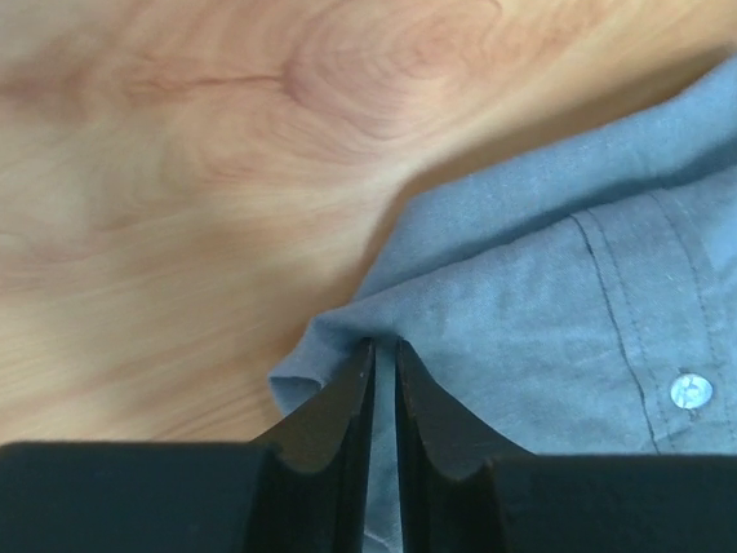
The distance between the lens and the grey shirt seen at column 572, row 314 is 0.143 m.
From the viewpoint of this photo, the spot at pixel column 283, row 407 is 0.151 m away.
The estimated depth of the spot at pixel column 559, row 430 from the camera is 0.153 m.
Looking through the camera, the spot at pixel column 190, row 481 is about 0.032 m away.
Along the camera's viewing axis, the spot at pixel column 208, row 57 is 0.121 m out.
